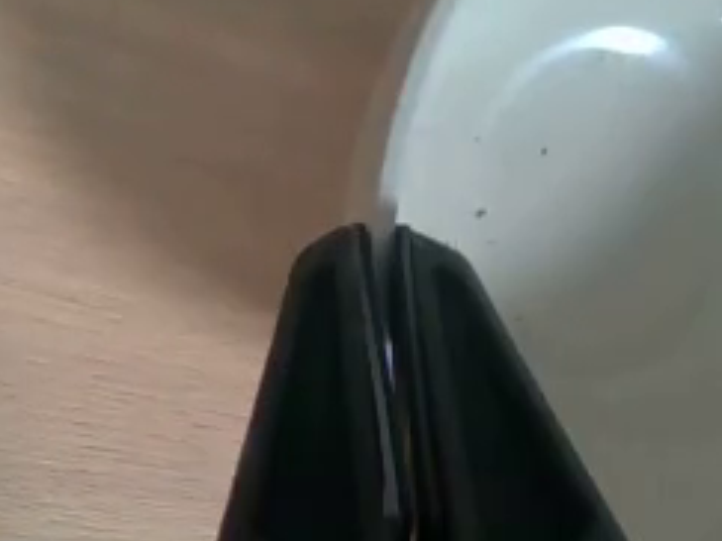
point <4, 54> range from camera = 14.6 centimeters
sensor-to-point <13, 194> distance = 14.5 centimeters
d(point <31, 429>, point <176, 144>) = 5.4 centimeters
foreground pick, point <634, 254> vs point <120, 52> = point <120, 52>
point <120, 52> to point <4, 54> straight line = 2.0 centimeters
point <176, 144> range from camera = 16.5 centimeters
